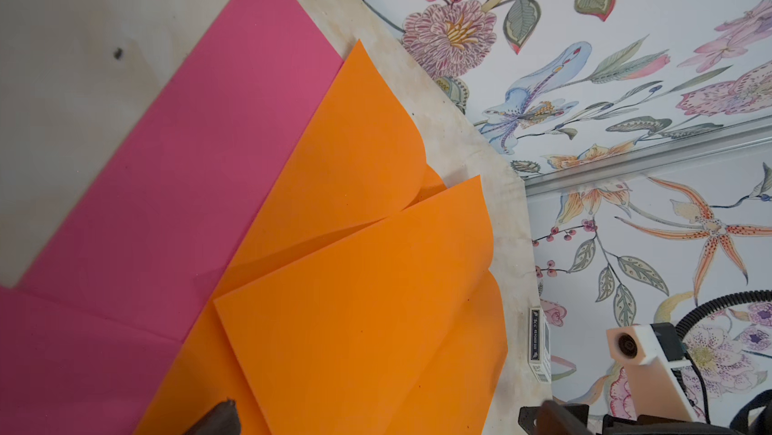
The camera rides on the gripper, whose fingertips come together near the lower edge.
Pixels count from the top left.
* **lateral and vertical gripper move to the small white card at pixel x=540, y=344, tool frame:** Right 0.231 m / down 0.243 m.
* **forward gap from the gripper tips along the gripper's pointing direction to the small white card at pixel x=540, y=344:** 0.286 m.
